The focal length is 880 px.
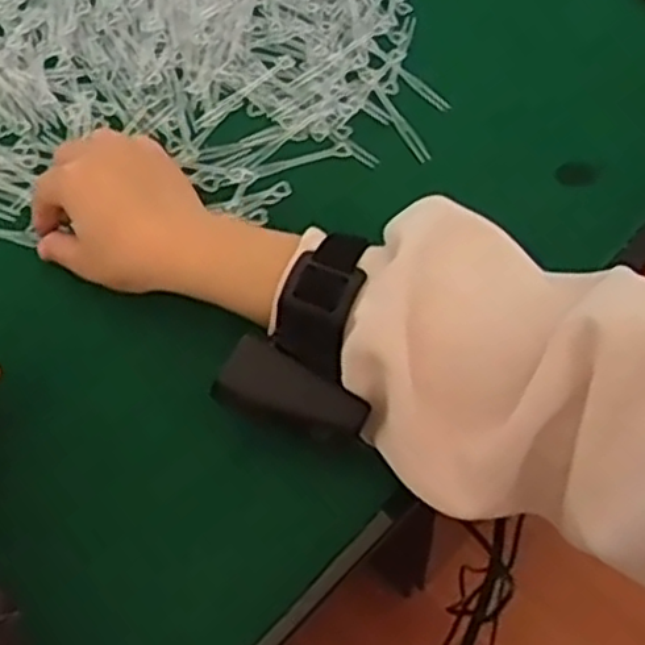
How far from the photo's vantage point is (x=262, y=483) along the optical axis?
516 mm

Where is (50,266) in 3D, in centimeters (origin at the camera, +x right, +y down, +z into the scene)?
(-15.9, -3.3, 50.8)

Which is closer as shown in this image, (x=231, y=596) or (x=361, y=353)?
(x=361, y=353)

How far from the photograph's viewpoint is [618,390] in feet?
1.20

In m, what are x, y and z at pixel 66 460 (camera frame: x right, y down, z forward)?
(-0.147, 0.077, 0.513)

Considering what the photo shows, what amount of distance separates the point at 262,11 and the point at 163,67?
0.09 metres

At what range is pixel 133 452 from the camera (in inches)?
20.40

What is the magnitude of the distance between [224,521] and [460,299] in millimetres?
199

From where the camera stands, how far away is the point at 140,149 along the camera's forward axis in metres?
0.50

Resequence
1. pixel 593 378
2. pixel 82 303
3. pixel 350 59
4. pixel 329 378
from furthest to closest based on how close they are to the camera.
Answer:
pixel 350 59
pixel 82 303
pixel 329 378
pixel 593 378

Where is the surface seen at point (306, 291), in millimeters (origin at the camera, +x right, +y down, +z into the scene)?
(-8, -16, 427)

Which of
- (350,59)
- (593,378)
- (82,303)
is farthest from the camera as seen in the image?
(350,59)

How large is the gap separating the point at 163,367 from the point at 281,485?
0.308 ft

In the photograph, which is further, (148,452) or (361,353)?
(148,452)

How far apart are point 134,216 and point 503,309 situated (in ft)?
0.64

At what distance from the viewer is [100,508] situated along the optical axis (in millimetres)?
516

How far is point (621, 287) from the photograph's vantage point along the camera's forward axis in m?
0.40

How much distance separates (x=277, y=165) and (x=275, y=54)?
4.04 inches

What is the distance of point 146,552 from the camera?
518 millimetres

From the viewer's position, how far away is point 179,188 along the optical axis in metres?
0.48

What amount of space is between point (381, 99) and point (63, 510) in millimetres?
319

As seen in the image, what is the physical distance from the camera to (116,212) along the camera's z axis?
17.98 inches

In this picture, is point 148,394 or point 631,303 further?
point 148,394
